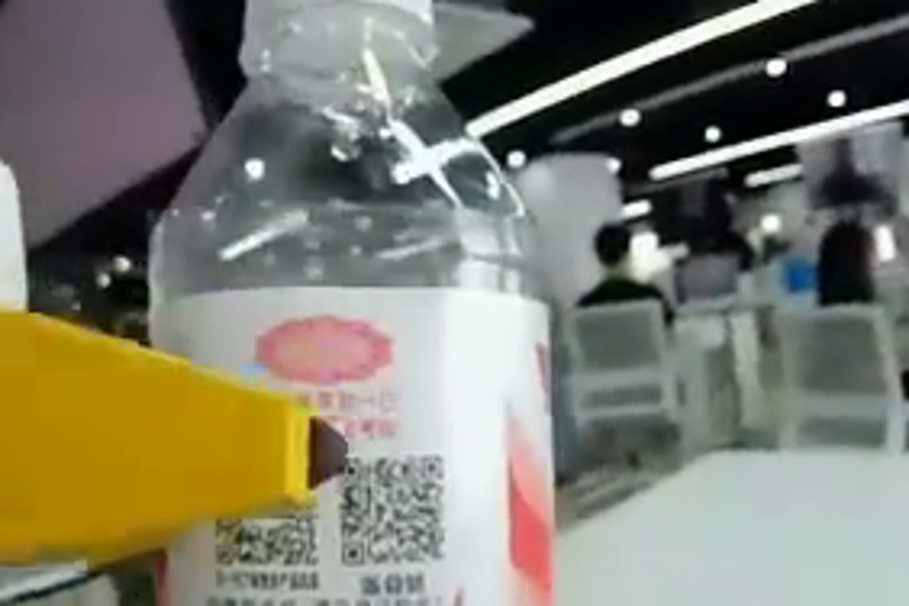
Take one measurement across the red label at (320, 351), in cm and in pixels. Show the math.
Real size ~ 1.5 cm
Edges: (256, 351), (391, 351)
Size in the image = 391 - 256 = 135 px
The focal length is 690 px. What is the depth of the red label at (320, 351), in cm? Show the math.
Distance from the camera = focal length * real size / size in the image = 690 * 1.5 / 135 = 7.7 cm
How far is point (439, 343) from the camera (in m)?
0.077
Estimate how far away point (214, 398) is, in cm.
6.3
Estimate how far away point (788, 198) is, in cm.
469.0
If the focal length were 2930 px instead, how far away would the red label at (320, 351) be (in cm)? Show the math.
Distance from the camera = focal length * real size / size in the image = 2930 * 1.5 / 135 = 32.6 cm
